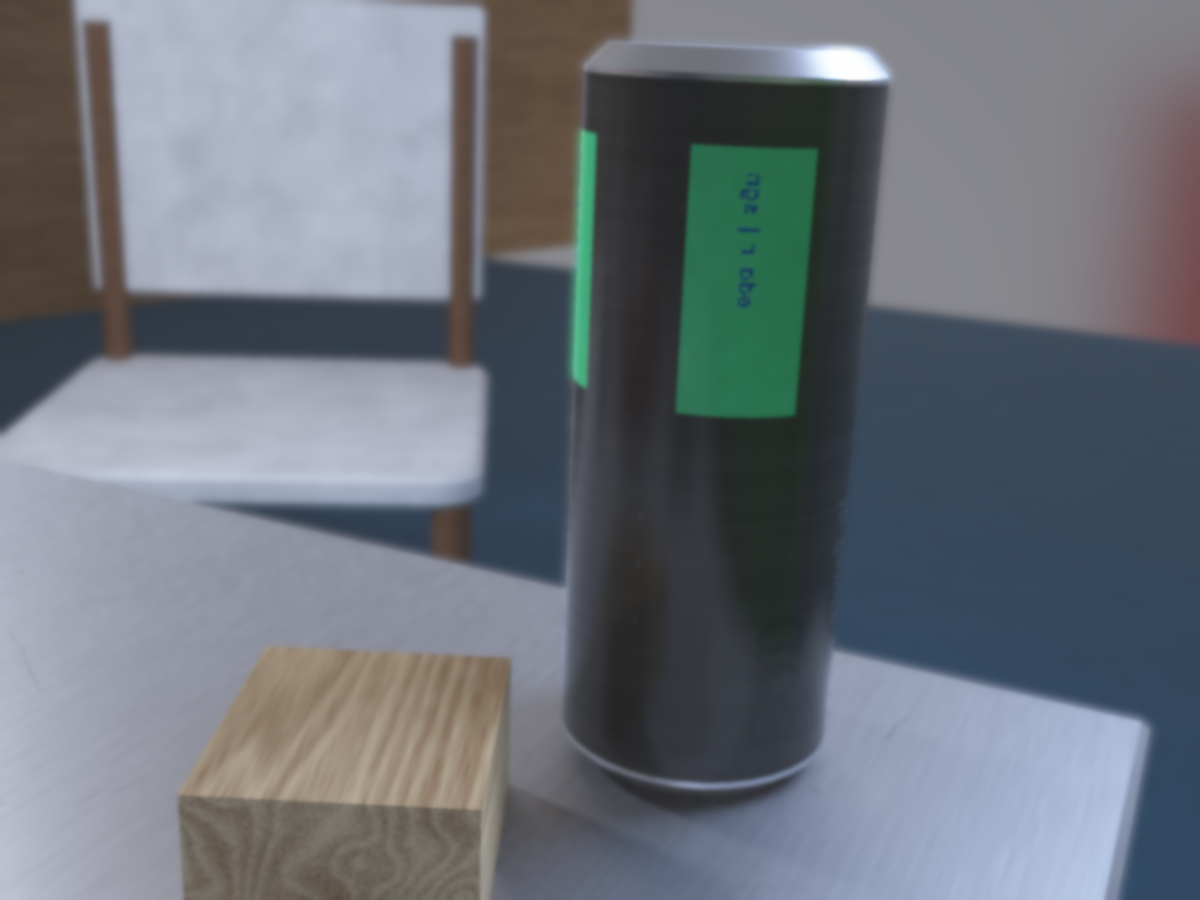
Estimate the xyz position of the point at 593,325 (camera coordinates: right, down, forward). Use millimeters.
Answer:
(-1, -22, 237)

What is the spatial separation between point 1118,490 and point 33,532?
102.57 inches

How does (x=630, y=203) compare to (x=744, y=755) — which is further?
(x=744, y=755)

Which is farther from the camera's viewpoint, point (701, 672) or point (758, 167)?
point (701, 672)

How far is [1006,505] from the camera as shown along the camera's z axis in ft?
8.447

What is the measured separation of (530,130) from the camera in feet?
16.643

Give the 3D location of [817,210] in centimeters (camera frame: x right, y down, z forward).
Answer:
(3.5, -3.9, 22.1)

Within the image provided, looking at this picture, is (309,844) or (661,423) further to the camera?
(661,423)

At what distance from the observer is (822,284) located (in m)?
0.225

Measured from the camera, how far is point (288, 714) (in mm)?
224

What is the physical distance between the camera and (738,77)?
212mm

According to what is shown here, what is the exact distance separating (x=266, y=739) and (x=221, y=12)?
134.4 cm

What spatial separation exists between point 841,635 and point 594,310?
1.810 m

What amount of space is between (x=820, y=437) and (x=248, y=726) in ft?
0.351

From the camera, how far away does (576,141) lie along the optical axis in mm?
5275

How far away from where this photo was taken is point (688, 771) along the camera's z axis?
0.248m

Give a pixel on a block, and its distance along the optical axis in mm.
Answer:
(352,780), 206 mm

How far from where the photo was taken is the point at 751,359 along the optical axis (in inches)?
8.86
